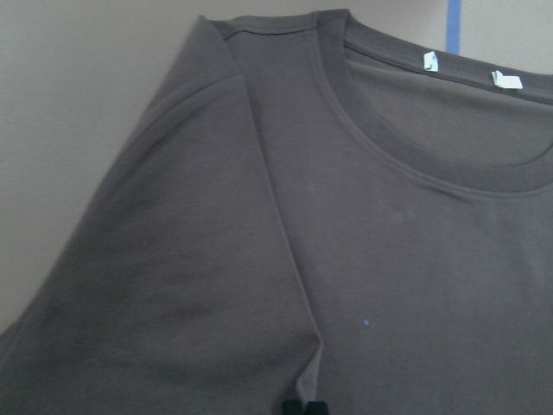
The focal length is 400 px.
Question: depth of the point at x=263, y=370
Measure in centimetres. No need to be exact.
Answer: 18

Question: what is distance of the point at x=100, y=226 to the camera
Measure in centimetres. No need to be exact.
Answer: 20

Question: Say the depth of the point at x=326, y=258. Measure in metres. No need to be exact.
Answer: 0.21

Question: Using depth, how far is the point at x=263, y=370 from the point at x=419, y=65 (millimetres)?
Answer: 211

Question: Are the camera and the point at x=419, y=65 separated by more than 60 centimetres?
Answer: no

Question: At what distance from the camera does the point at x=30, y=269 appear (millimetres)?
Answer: 186

